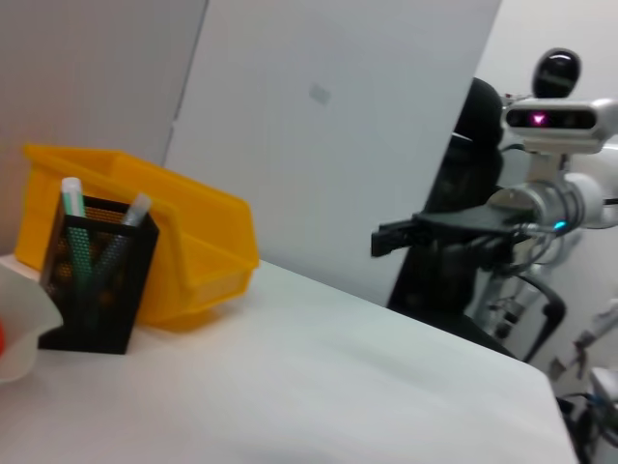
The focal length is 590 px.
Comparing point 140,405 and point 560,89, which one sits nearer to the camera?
point 140,405

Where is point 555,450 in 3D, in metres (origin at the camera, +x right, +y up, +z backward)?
(0.243, -0.209, -0.572)

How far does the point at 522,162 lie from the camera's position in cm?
227.7

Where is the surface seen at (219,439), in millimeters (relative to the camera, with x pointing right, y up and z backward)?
(-58, -144, -415)

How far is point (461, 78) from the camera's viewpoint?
838mm

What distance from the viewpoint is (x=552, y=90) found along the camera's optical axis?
7.165 ft

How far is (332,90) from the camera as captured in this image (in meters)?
0.860

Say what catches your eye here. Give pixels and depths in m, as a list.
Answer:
- pen holder (93, 280): 0.453 m

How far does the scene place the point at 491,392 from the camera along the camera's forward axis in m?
0.662

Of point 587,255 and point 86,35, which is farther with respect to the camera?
point 587,255

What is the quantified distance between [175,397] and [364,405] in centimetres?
17.7

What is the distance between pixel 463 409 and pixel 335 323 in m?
0.184

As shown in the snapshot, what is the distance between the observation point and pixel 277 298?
740 millimetres

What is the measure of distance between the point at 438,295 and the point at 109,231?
5.514 ft

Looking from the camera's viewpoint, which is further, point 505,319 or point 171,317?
point 505,319

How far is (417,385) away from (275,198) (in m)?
0.391

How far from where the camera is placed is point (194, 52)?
0.879m

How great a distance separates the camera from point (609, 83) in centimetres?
246.6
